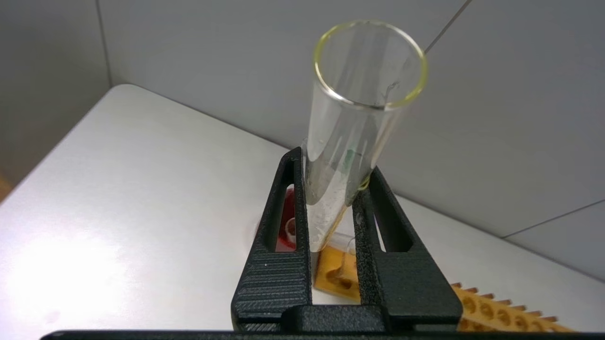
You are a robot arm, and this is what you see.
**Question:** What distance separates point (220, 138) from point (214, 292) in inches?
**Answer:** 9.6 inches.

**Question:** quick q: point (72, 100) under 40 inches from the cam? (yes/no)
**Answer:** Yes.

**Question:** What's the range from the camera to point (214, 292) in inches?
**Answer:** 15.1 inches.

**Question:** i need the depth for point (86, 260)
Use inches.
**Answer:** 13.9 inches.

